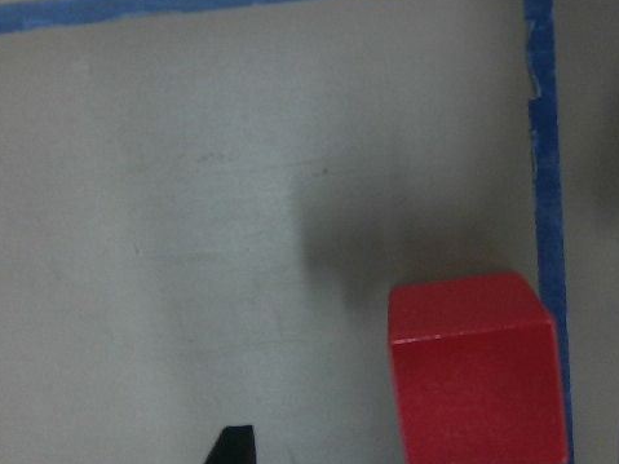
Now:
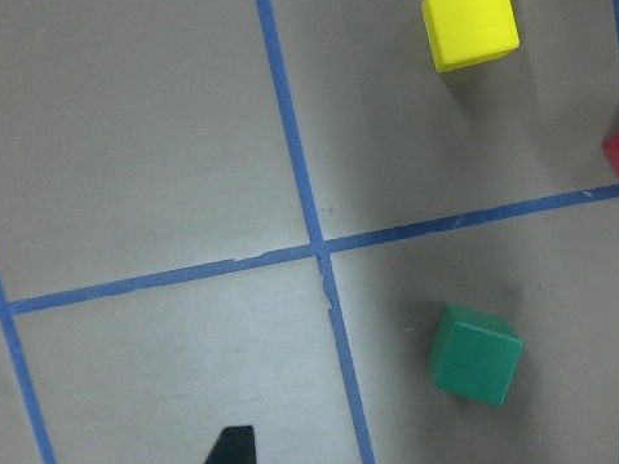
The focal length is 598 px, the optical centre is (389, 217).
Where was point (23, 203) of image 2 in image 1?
out of view
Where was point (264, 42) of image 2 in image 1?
out of view
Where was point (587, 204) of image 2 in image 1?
out of view
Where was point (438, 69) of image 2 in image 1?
out of view
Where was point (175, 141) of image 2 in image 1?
out of view
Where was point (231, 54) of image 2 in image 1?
out of view
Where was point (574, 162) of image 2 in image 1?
out of view
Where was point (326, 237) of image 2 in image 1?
out of view
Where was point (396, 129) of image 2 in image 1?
out of view
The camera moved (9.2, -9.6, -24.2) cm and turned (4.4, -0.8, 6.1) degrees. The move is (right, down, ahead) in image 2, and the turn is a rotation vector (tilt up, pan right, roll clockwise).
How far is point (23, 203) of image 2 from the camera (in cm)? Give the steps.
In image 1: out of view, so can't triangulate
Depth by eye ≈ 43.0 cm
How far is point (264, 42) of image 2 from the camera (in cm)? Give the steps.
In image 1: out of view, so can't triangulate
Depth by eye ≈ 41.8 cm
